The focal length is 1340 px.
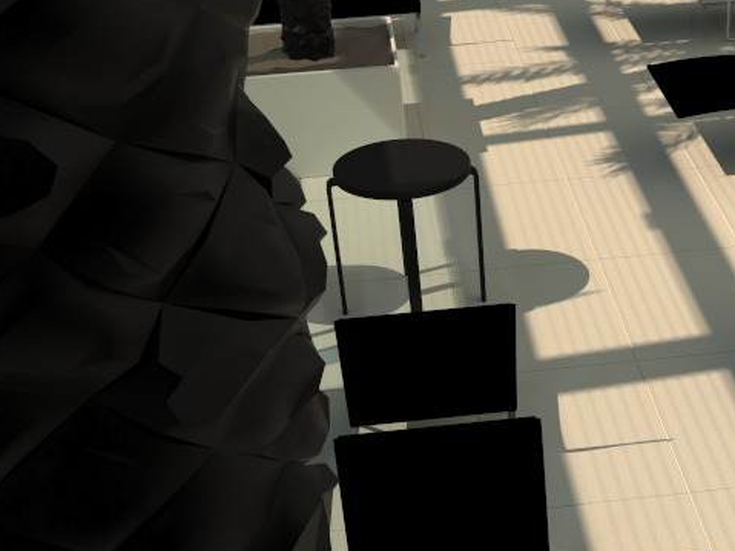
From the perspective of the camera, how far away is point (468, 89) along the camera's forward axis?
1015 centimetres

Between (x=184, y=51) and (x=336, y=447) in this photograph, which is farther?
(x=336, y=447)

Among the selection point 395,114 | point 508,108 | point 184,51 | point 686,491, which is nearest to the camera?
point 184,51

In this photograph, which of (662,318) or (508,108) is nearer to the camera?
(662,318)

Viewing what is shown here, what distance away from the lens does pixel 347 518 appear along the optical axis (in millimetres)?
4615

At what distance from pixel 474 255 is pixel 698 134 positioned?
2.21 meters

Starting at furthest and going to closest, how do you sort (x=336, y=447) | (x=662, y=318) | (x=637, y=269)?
1. (x=637, y=269)
2. (x=662, y=318)
3. (x=336, y=447)

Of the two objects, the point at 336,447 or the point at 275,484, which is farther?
the point at 336,447

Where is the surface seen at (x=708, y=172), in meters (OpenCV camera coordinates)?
(2.11, -0.65, 8.50)

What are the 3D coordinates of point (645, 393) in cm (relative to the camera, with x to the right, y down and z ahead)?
(130, 53, 627)

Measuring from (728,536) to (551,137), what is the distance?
14.5 feet

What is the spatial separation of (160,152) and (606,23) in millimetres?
11098

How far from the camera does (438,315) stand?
5327 millimetres

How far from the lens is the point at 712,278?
7.25 meters

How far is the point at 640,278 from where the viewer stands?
732 centimetres

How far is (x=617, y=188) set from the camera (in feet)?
27.6

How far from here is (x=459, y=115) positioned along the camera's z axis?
9.70 meters

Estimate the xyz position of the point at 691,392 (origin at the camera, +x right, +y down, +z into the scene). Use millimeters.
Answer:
(1516, 519, 6247)

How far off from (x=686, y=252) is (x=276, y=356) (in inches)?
284

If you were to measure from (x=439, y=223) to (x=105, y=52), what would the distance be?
25.3 ft

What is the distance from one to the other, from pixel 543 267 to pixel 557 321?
0.62 m

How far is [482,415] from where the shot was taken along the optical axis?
20.5 ft

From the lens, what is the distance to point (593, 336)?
22.3ft
